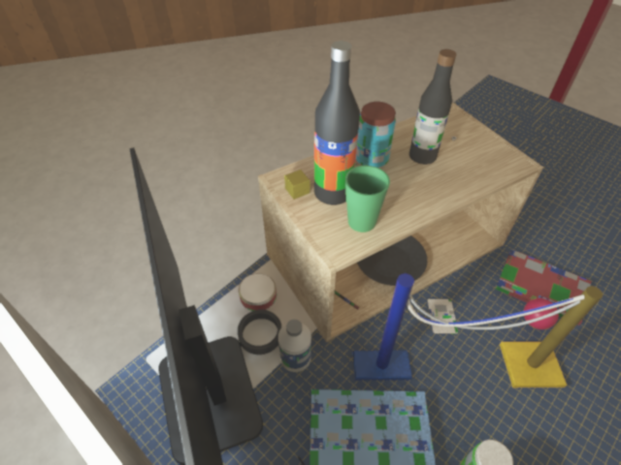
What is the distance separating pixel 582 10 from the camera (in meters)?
4.00

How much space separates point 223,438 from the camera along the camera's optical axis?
0.83 metres

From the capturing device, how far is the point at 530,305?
0.97m

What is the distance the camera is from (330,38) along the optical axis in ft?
11.97

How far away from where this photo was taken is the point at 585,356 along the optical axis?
0.95 meters

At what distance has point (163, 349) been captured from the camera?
0.96 m

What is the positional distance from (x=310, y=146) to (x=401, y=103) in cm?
77.1

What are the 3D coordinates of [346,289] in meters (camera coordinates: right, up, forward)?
(0.084, -0.131, 1.047)

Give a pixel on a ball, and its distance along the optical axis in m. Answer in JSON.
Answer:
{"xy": [545, 322], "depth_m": 0.949}

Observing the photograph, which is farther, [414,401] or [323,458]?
[414,401]

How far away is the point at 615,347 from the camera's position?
38.00 inches

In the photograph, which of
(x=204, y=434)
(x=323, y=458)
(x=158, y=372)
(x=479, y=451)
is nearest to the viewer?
(x=204, y=434)

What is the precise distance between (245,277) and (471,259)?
0.55 m

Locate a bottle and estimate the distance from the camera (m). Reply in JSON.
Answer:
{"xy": [433, 111], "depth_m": 0.857}

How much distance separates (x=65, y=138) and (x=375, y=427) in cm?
273.4

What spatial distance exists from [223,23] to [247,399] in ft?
11.08

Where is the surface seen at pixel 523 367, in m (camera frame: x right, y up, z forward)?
(0.432, -0.275, 0.919)

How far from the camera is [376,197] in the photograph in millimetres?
750
